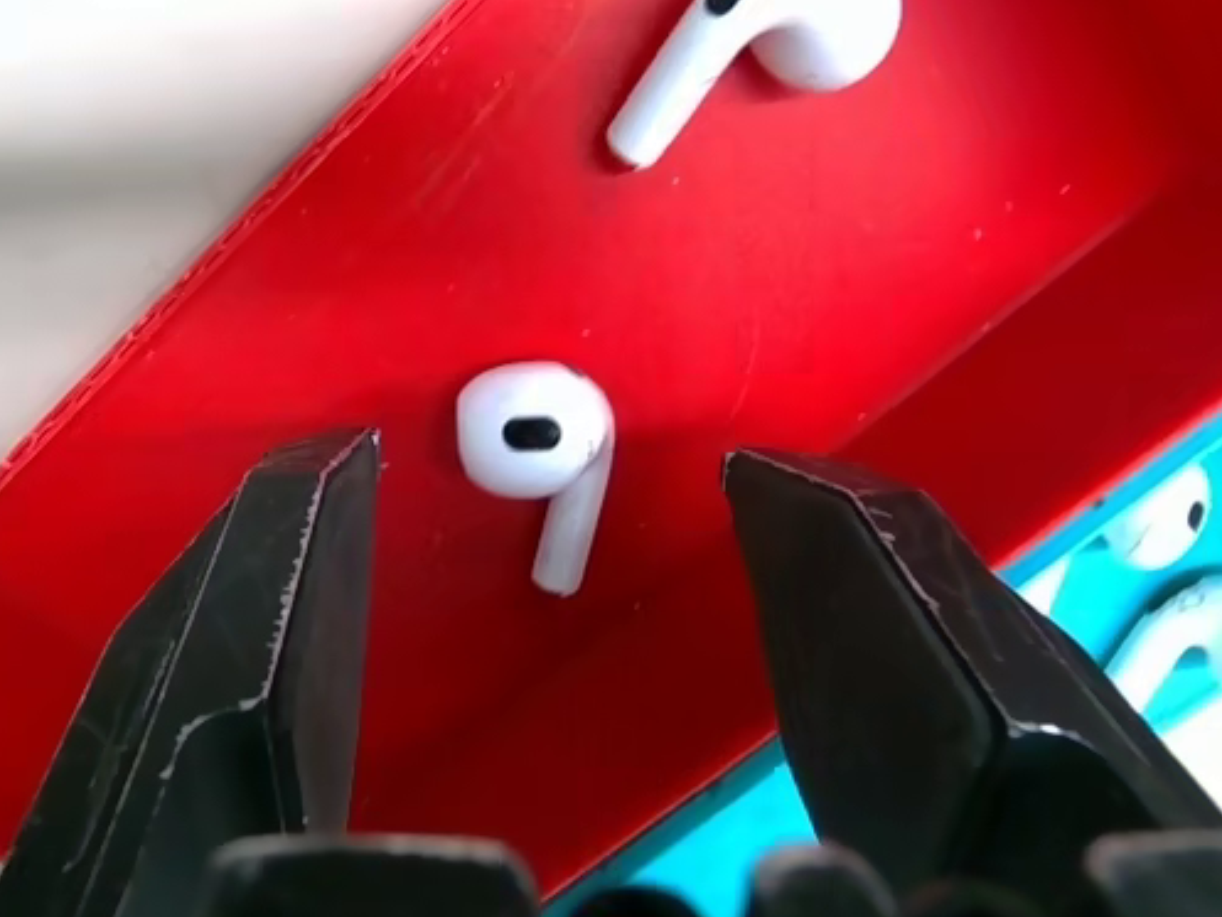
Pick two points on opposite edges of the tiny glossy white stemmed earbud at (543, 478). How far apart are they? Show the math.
Physical span ≈ 1.5 cm
Edge pixels: (470, 478), (606, 478)
Span in pixels = 606 - 470 = 136 px
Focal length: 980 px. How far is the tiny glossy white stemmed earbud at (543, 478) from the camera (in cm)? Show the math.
Distance = focal length * physical span / span in pixels = 980 * 1.5 / 136 = 10.8 cm
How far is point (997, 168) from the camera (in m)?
0.105
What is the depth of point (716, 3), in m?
0.088
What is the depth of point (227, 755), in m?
0.061
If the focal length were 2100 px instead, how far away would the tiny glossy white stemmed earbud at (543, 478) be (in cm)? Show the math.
Distance = focal length * physical span / span in pixels = 2100 * 1.5 / 136 = 23.2 cm
